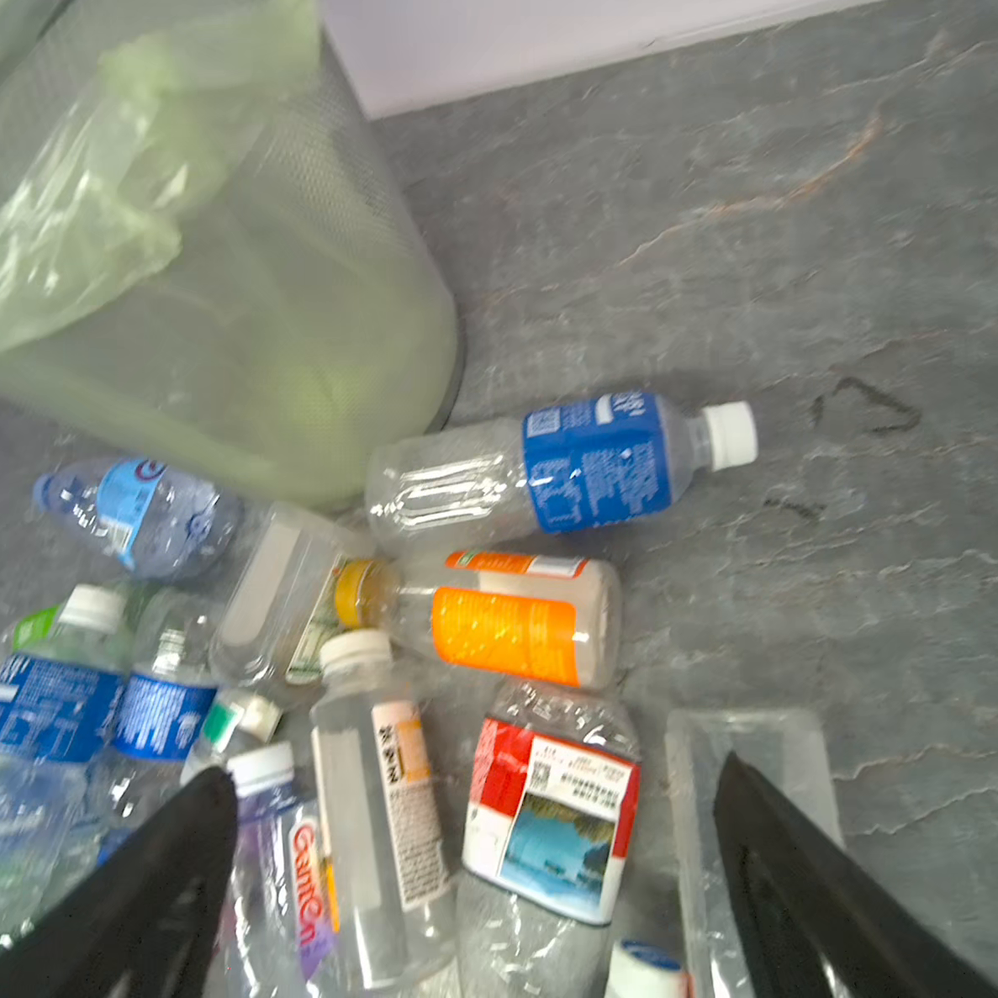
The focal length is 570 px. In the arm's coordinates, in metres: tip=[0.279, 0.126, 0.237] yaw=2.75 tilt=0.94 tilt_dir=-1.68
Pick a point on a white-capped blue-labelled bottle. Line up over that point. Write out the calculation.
White-capped blue-labelled bottle: at (593, 463)
Spot straight below the gripper: (619, 762)
Gap right in the picture ≈ 0.005 m (measured in the arm's xy plane; from this camera angle, the point appears left of the landing spot)
Gap up in the picture ≈ 0.129 m
Picture right, in the arm's axes = (cos(yaw), sin(yaw)) = (cos(2.75), sin(2.75)) = (-0.924, 0.382)
Picture up, in the arm's axes = (-sin(yaw), cos(yaw)) = (-0.382, -0.924)
Move = gap right * picture right + gap up * picture up = 0.005 * (-0.924, 0.382) + 0.129 * (-0.382, -0.924) = (-0.054, -0.117) m
Goal = tip + move = (0.279, 0.126) + (-0.054, -0.117) = (0.225, 0.009) m
Length of the move = sqrt((-0.054)^2 + (-0.117)^2) = 0.129 m
Lined up already (within 0.02 m)? 0.129 >= 0.02, so no
